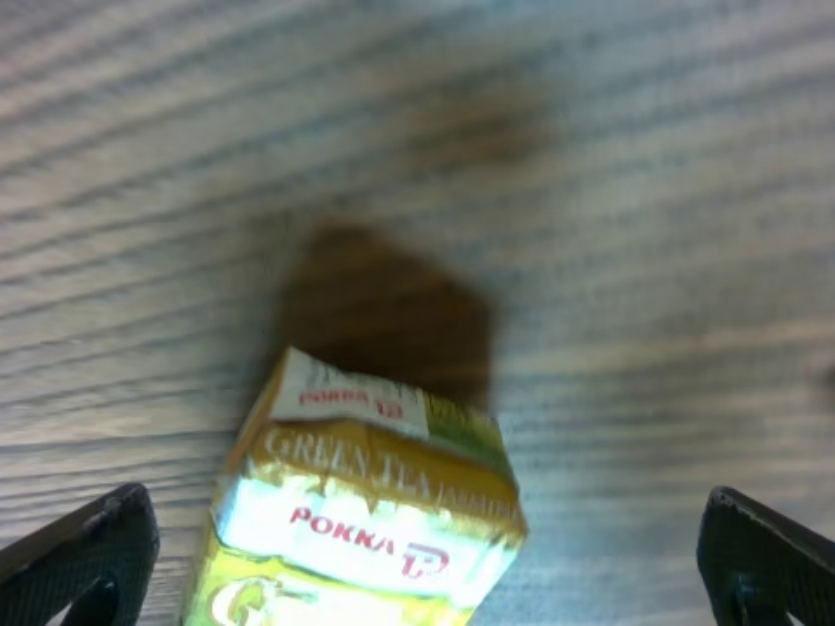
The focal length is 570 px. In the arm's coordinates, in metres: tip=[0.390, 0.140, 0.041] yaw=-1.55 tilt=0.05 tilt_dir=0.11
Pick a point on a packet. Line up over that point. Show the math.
Packet: at (369, 527)
Where the gripper would land: (423, 504)
Gap right in the picture ~ -0.009 m
Gap up in the picture ~ -0.004 m
Picture right, in the arm's axes = (cos(yaw), sin(yaw)) = (cos(-1.55), sin(-1.55)) = (0.021, -1.000)
Picture up, in the arm's axes = (-sin(yaw), cos(yaw)) = (1.000, 0.021)
Move = gap right * picture right + gap up * picture up = -0.009 * (0.021, -1.000) + (-0.004) * (1.000, 0.021) = (-0.004, 0.009) m
Target = tip + move = (0.390, 0.140) + (-0.004, 0.009) = (0.386, 0.149) m
Length of the move = sqrt((-0.004)**2 + 0.009**2) = 0.010 m
Lined up before moving (within 0.02 m)? 0.010 < 0.02, so yes
